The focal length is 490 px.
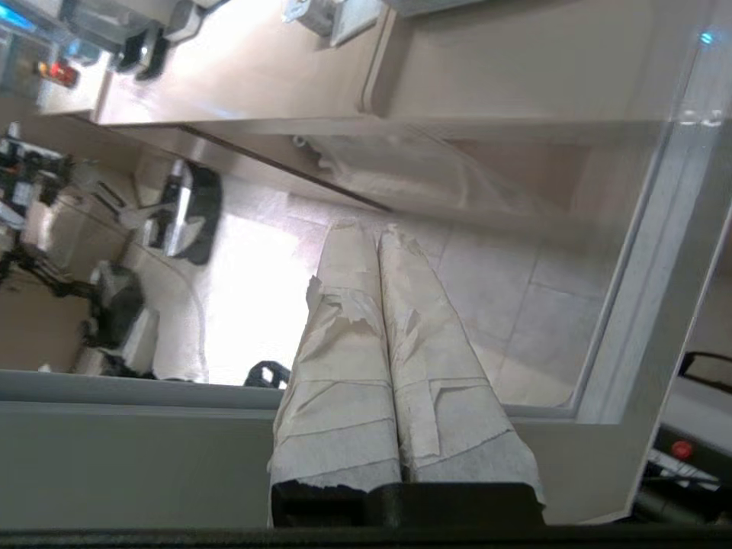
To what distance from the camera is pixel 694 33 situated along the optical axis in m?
0.387

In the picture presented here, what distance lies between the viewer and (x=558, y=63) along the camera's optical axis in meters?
0.467

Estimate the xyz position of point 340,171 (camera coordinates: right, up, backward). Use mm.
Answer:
(-82, 312, -1507)

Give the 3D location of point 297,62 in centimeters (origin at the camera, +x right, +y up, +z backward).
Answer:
(-11.7, 35.8, -83.6)

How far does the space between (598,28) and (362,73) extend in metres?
0.325

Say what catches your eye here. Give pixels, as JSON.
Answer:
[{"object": "door", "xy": [637, 319]}]

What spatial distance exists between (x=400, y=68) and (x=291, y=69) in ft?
0.982

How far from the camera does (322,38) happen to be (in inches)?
30.84

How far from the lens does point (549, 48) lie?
47.6 centimetres

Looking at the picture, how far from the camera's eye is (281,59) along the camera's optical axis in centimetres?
88.2

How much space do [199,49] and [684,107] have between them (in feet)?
3.540

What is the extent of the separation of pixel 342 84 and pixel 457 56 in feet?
0.694

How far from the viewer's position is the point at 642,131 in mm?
416

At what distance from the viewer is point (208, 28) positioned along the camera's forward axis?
1145mm

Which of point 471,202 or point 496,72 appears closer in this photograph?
point 496,72

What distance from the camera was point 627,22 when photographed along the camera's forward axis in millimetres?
426

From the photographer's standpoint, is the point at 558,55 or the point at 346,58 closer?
the point at 558,55
